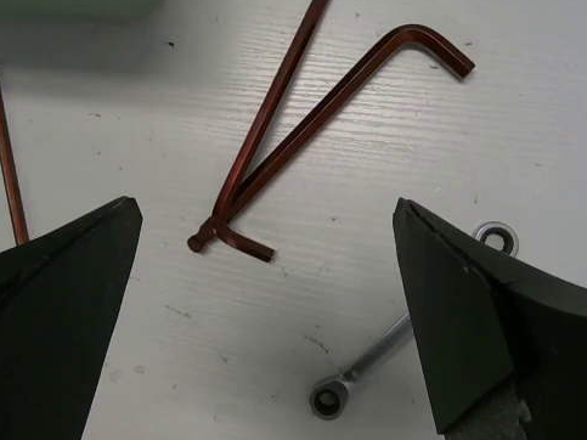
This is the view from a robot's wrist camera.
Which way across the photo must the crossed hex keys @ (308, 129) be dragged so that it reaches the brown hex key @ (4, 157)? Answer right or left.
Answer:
Left.
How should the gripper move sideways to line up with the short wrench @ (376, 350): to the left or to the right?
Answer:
Right.
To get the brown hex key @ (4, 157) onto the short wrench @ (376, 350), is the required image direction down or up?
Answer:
Down.
